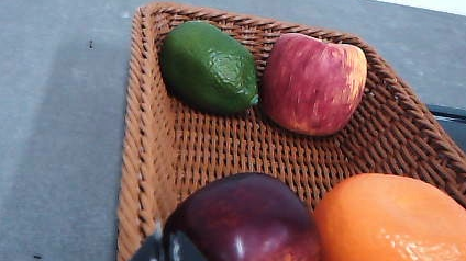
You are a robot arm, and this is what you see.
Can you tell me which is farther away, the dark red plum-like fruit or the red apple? the red apple
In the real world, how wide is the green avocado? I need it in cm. 5.8cm
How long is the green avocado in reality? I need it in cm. 8.1cm
